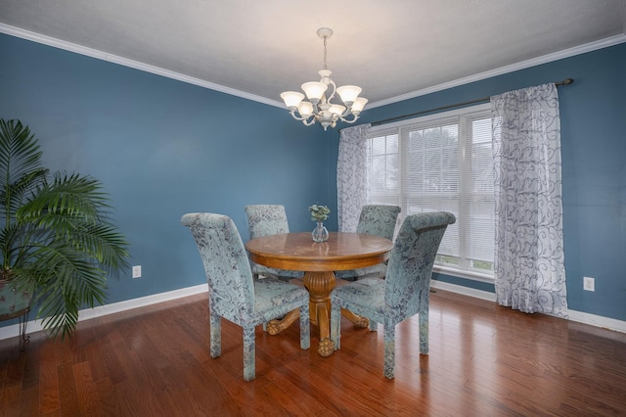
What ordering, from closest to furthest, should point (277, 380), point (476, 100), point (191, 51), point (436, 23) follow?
point (277, 380) < point (436, 23) < point (191, 51) < point (476, 100)

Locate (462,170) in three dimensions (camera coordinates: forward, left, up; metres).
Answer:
(3.45, -1.77, 0.45)

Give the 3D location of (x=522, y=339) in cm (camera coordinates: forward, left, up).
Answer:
(234, -169, -105)

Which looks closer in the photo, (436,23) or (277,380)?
(277,380)

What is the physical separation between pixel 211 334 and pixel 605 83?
12.8 feet

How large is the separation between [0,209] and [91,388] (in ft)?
5.54

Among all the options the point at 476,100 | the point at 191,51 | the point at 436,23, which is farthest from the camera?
the point at 476,100

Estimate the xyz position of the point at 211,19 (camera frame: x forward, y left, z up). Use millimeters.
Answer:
(2211, 769, 1438)

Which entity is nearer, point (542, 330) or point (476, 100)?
point (542, 330)

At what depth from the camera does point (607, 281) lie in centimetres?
258

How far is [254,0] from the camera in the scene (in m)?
2.00

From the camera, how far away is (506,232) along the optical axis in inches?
118

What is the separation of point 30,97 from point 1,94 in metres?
0.17

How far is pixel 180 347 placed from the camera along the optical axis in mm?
2225

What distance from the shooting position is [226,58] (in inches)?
112

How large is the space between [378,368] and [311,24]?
2.56m

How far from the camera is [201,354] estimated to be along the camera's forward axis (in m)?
2.12

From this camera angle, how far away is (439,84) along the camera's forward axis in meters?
3.55

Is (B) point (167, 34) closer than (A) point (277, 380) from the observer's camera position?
No

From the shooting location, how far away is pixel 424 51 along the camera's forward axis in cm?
273

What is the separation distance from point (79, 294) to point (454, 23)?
11.3 feet

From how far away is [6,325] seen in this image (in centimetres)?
238

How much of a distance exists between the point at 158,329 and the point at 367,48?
10.2 feet
